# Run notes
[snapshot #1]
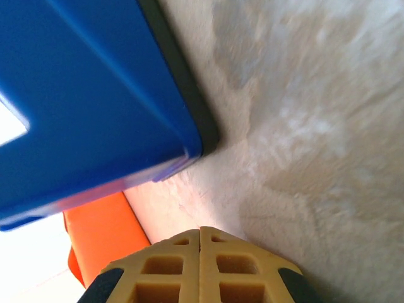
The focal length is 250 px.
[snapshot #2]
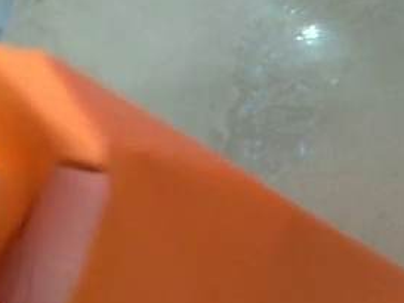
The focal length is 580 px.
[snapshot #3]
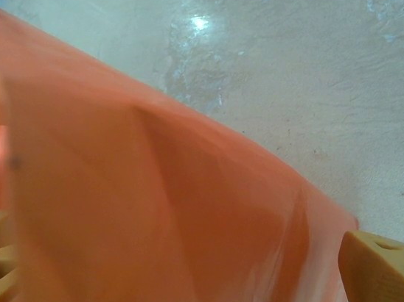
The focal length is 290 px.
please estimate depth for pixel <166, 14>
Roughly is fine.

320 millimeters

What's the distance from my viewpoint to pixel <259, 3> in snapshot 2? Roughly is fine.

442 millimeters

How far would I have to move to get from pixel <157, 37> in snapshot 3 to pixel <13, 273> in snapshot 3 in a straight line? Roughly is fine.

297 millimeters

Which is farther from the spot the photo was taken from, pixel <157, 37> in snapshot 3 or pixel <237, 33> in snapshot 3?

pixel <157, 37> in snapshot 3

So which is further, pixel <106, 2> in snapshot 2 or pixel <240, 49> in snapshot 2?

pixel <106, 2> in snapshot 2

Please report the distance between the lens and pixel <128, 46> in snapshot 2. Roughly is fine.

560 millimeters

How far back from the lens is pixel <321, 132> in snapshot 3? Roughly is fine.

208 millimeters

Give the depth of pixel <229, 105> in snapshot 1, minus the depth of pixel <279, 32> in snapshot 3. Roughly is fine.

-173 millimeters

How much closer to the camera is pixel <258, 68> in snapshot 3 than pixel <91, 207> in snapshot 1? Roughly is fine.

47 millimeters

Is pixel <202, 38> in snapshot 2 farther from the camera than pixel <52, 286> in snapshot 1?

no

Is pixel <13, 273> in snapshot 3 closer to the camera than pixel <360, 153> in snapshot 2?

yes

